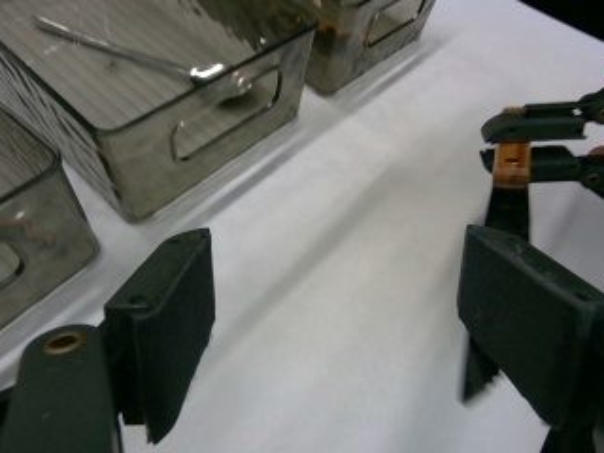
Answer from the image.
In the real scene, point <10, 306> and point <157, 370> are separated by 168 millimetres, point to point.
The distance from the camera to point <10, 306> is 193 millimetres.
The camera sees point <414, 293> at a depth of 245 millimetres.
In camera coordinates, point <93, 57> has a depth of 313 millimetres.
